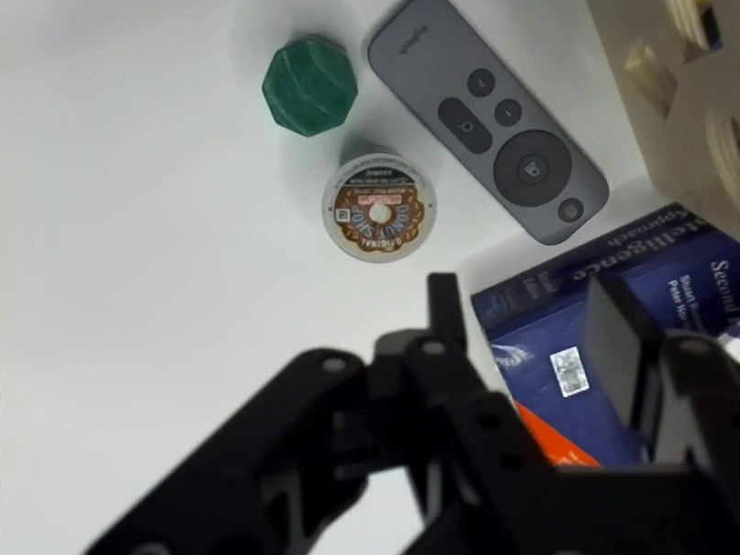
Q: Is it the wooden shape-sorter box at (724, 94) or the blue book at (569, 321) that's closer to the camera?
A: the wooden shape-sorter box
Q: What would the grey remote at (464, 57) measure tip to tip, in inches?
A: Maybe 5.6 inches.
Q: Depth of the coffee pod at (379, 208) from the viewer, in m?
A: Around 0.291 meters.
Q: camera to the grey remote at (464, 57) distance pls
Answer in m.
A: The camera is 0.313 meters from the grey remote at (464, 57).
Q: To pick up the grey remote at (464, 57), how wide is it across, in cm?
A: Maybe 4.7 centimeters.
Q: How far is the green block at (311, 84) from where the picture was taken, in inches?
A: 10.9 inches from the camera.
